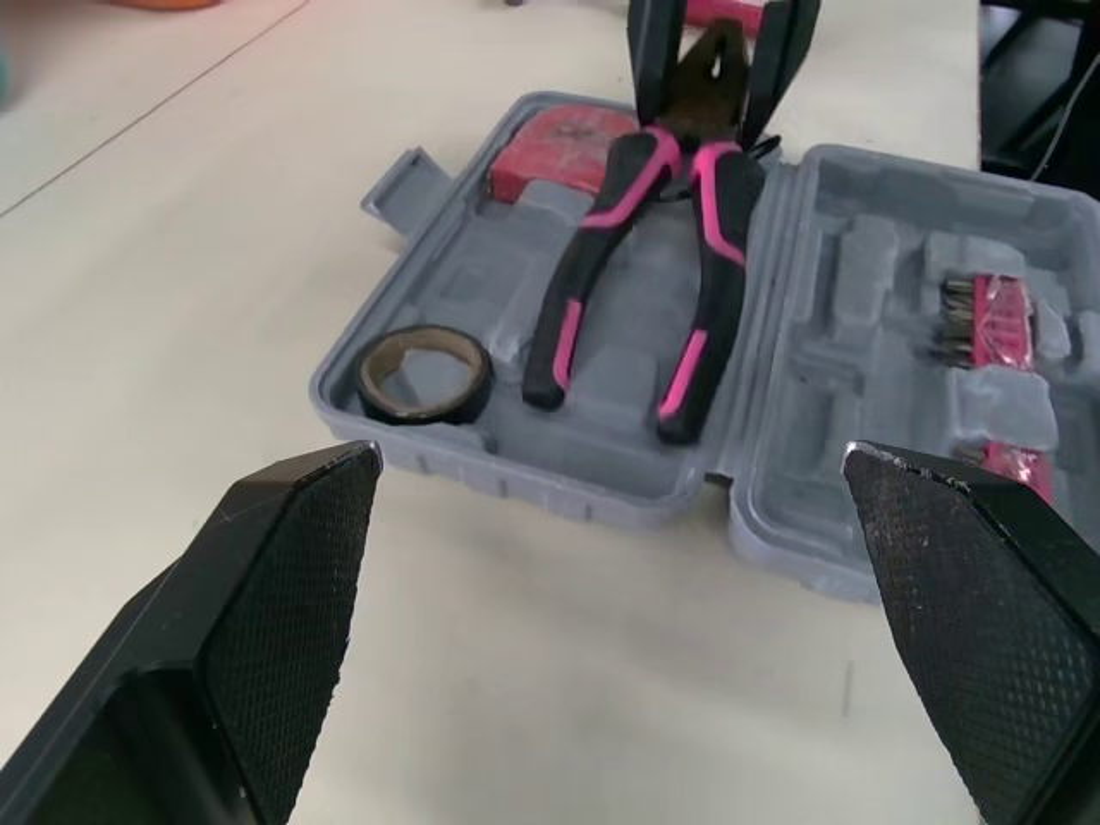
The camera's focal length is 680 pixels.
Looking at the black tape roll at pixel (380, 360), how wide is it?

roughly 42 millimetres

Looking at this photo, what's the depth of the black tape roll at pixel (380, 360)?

Somewhere near 218 millimetres.

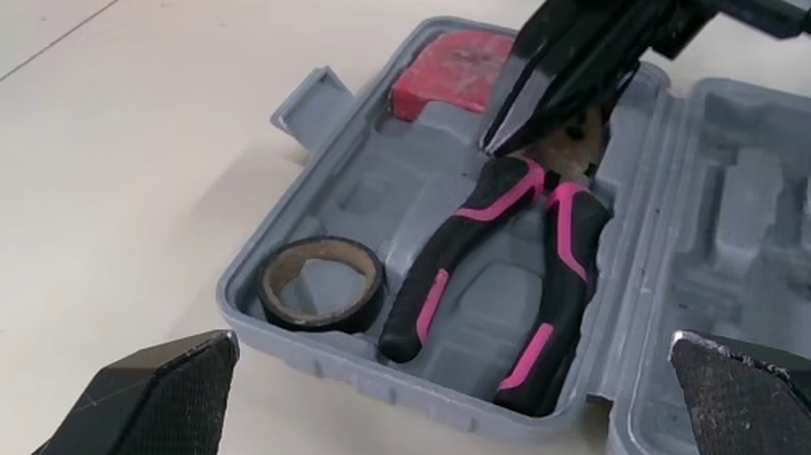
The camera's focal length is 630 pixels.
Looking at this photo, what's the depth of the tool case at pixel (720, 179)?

Somewhere near 251 millimetres.

